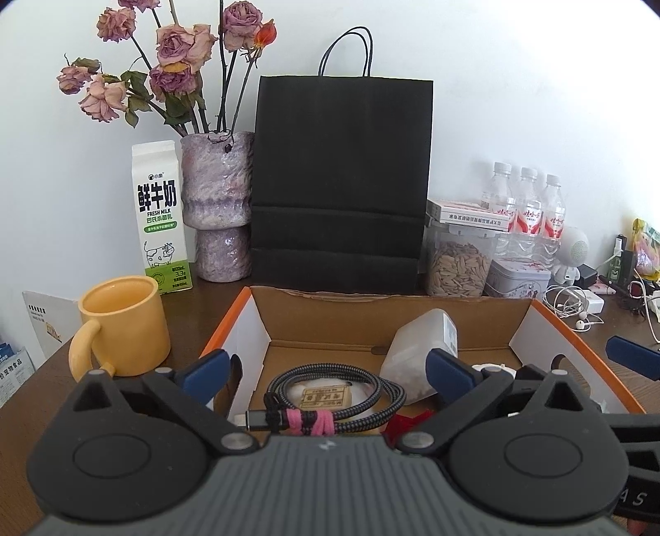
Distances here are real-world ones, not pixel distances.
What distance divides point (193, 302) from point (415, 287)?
345 millimetres

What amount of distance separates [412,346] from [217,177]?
348mm

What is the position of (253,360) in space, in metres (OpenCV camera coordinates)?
(-0.070, 0.080, 0.275)

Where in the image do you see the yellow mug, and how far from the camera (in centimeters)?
(124, 326), 24.0 centimeters

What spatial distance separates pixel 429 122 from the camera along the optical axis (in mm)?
368

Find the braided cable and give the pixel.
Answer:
(330, 396)

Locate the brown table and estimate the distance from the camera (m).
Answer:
(206, 297), 0.438 m

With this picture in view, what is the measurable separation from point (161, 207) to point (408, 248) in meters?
0.366

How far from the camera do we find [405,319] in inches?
12.29

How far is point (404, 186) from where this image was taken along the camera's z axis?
1.337ft

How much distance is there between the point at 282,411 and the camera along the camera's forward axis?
15.1 cm

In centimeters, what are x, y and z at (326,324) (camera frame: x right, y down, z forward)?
(-0.2, 5.1, 31.9)

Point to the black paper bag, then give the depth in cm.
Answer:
[342,177], 41.6 cm

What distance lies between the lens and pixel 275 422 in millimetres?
145

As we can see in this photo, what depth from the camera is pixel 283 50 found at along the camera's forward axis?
1.434 feet

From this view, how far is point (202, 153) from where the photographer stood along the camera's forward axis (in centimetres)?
39.6

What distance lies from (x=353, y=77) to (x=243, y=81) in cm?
21.0

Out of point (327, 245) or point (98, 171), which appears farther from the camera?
point (98, 171)

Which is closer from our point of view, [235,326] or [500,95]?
[235,326]

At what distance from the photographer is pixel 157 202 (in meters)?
0.385

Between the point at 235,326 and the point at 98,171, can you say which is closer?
the point at 235,326

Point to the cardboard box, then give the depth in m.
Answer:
[392, 313], 0.310 m
